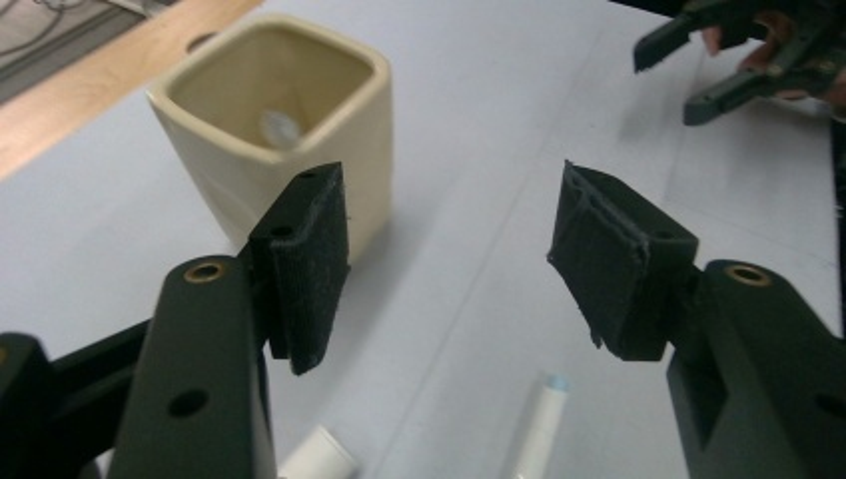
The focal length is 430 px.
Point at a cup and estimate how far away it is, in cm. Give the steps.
Location: (360, 148)
Edge pixels: (156, 113), (391, 150)
Size in the image = √((391 - 156)² + (150 - 113)²) = 238 px
Physical size ≈ 10.1 cm
Distance = focal length × physical size / size in the image = 430 × 10.1 / 238 = 18.2 cm
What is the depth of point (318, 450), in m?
0.180
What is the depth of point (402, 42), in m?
0.385
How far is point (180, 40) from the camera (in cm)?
40.1
